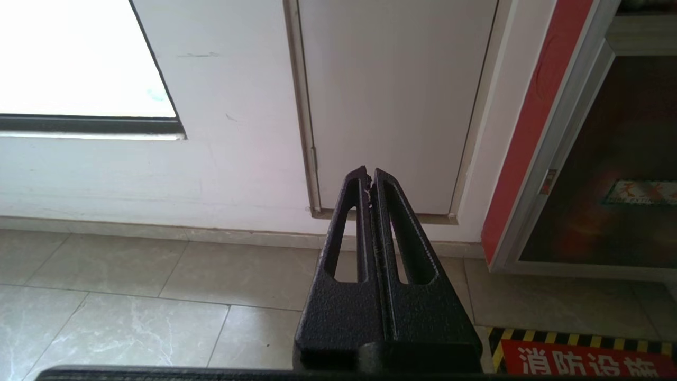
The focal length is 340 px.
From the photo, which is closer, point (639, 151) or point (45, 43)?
point (639, 151)

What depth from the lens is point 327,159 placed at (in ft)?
3.99

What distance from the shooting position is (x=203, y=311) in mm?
1285

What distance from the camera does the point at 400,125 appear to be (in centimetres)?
109.3

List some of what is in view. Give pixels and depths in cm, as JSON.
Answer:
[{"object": "red floor marking", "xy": [582, 362], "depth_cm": 108.9}]

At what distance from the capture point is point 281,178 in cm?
125.5

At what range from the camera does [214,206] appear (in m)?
1.40

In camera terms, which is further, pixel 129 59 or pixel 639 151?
pixel 129 59

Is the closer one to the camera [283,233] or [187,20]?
[187,20]

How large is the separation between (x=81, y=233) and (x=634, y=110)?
2.08 meters

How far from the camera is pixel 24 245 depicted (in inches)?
62.43

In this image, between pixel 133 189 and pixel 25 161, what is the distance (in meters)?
0.43

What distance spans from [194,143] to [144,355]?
75.5cm

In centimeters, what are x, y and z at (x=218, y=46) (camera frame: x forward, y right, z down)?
(95.9, -34.0, -41.0)

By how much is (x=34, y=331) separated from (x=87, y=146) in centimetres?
72.0

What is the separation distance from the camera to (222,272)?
1.41 m

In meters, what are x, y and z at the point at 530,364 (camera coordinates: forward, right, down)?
(1.092, 0.603, 0.544)

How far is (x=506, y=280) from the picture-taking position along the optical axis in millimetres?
1312
